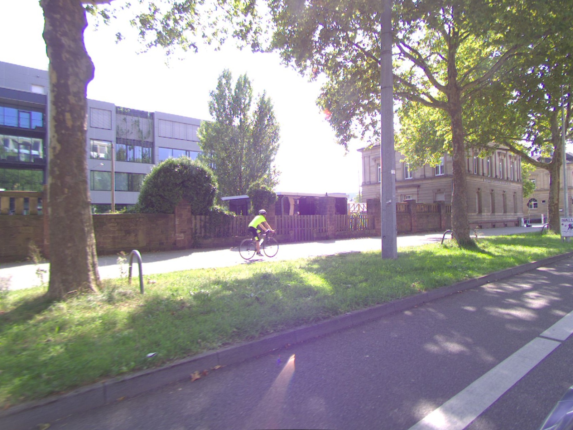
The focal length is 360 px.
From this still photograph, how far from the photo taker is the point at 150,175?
1520 cm

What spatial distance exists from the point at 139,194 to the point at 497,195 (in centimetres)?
3713

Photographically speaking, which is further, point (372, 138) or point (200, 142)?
point (200, 142)

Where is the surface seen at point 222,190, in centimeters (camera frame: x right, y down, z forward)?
(-552, -206, 3111)

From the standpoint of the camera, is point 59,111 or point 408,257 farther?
point 408,257

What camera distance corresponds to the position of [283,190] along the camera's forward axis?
68.6 feet

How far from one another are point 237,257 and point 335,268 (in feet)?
15.5

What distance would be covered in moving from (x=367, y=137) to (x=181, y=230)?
423 inches

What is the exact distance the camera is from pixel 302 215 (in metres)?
20.2

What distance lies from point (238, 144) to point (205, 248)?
20.3m

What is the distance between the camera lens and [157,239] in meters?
15.2

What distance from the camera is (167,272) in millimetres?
8730

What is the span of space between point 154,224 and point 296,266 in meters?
8.17

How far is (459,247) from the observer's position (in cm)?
1357

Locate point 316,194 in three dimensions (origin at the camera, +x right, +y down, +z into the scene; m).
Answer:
(1.89, -1.26, 22.61)

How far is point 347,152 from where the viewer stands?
20.5 m

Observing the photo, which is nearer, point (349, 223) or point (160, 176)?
point (160, 176)

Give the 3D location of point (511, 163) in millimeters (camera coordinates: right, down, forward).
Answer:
(26747, -5920, 41558)

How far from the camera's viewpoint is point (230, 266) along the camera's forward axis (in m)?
9.74

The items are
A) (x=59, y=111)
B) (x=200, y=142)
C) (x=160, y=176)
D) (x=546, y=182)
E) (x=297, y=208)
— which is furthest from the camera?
(x=546, y=182)

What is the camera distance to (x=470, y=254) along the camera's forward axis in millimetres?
11040

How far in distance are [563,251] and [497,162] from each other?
102 ft

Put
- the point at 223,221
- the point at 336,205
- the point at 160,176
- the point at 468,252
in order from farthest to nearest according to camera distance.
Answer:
the point at 336,205 → the point at 223,221 → the point at 160,176 → the point at 468,252
